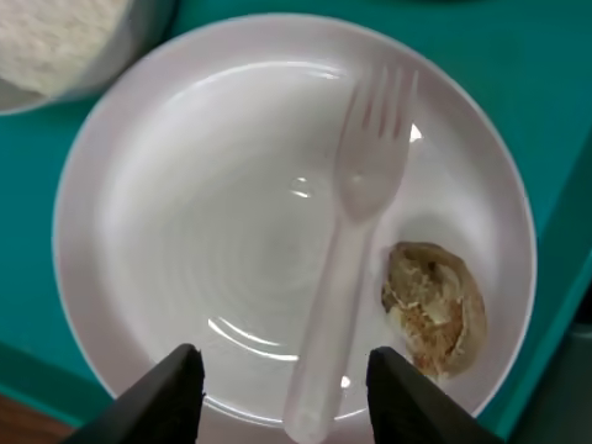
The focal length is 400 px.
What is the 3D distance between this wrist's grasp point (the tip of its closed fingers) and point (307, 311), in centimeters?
8.0

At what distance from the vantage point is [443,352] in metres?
0.155

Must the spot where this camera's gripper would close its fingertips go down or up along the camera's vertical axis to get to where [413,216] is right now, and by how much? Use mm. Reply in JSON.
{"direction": "up", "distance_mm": 37}

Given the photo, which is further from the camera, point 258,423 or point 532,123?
point 258,423

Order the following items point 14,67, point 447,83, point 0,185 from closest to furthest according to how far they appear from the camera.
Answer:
1. point 447,83
2. point 14,67
3. point 0,185

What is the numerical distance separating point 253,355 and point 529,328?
114mm

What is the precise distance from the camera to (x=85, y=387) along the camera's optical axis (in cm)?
20.0

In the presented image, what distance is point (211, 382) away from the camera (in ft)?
0.618

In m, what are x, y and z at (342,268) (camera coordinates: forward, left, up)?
(0.169, -0.019, -0.019)

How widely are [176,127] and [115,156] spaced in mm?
29

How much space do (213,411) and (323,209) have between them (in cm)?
10.9

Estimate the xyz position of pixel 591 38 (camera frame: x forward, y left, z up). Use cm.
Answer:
(14.7, -10.7, 6.6)

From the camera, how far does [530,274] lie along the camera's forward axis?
0.143 meters

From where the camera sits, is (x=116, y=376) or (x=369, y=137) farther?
(x=116, y=376)

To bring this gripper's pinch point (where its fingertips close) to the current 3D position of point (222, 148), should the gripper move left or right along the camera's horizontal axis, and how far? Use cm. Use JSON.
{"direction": "left", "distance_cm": 2.8}

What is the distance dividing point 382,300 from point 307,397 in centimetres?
6.0

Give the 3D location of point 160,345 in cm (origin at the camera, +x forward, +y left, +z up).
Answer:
(18.8, 6.4, -5.9)

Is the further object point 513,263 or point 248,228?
point 248,228

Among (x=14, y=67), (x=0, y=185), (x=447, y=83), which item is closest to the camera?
(x=447, y=83)

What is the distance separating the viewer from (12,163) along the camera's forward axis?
0.618 ft

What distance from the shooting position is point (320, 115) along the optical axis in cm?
15.6

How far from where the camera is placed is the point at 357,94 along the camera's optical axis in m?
0.150

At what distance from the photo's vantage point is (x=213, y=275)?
17.9 cm

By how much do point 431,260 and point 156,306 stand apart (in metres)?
0.123

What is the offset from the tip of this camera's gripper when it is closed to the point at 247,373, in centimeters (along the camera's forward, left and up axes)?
(9.0, 2.0, -3.6)

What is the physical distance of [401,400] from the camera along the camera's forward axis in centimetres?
7.1

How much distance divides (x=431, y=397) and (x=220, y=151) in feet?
0.424
